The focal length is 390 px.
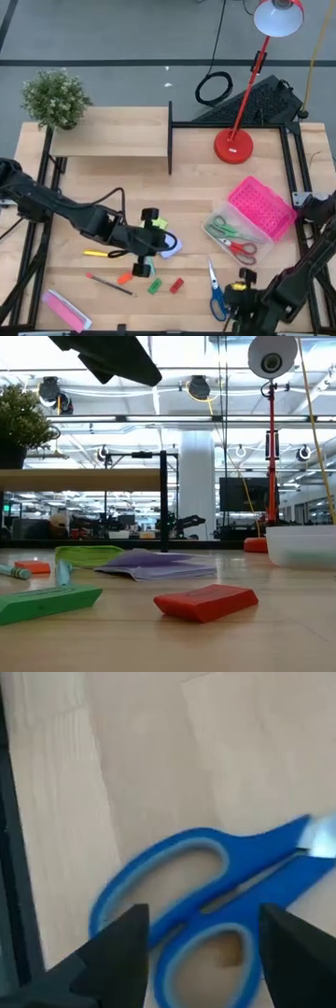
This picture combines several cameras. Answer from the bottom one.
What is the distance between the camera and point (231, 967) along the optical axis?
0.154 metres

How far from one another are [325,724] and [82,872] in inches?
4.93

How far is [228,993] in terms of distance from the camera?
15.2 centimetres

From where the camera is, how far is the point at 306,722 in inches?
6.69

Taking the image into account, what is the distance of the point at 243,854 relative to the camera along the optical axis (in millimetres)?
153

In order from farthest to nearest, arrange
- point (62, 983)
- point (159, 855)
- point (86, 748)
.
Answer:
1. point (86, 748)
2. point (159, 855)
3. point (62, 983)

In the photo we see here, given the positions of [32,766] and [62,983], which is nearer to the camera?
[62,983]

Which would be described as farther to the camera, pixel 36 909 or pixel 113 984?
pixel 36 909

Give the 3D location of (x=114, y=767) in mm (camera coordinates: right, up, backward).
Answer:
(-25, 34, -182)

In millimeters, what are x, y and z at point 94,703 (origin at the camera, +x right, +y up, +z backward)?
(-36, 67, -190)

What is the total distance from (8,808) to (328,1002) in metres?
0.165

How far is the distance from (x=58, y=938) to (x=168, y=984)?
0.055 m

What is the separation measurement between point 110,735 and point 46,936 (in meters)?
0.098

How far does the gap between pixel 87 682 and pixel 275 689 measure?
0.092 m

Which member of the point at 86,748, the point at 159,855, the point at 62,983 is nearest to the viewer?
the point at 62,983

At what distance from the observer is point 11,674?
0.203 metres

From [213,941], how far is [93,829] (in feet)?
0.240

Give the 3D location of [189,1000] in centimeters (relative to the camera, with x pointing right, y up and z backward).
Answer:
(0.9, -6.5, -15.4)

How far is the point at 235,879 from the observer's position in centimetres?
15.1

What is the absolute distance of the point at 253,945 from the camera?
14.5 cm

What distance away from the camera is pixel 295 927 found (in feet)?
0.284

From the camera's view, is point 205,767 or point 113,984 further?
point 205,767

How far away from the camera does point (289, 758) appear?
0.551 feet
